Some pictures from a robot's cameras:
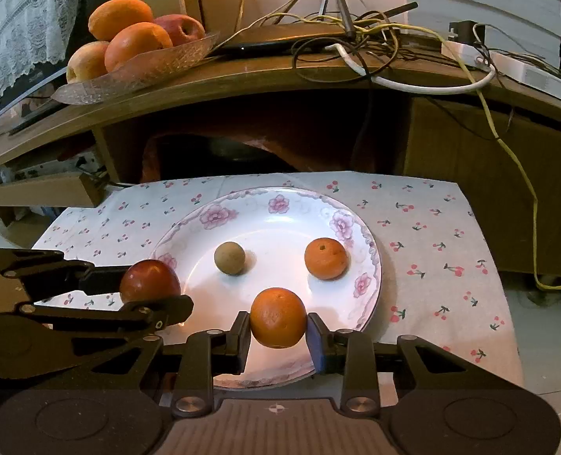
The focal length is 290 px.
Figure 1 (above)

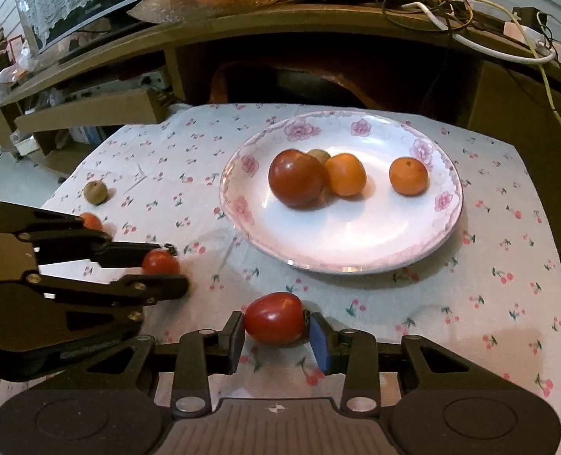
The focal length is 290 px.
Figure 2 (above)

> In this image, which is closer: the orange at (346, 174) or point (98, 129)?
The orange at (346, 174).
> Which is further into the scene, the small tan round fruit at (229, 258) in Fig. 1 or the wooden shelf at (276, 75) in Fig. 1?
The wooden shelf.
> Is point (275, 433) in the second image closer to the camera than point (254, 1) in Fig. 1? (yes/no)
Yes.
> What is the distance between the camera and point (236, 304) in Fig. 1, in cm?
21.4 cm.
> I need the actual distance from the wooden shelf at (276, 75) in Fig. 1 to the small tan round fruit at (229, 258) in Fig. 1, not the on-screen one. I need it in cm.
18.1 cm.
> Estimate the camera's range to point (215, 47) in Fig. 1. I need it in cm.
36.2 cm.
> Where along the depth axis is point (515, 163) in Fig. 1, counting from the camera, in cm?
24.8 cm.
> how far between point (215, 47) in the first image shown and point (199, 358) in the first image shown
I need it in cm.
42.3 cm.
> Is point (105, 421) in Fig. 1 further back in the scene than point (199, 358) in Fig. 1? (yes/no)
No.
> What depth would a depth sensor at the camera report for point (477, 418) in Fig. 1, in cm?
4.0 cm.
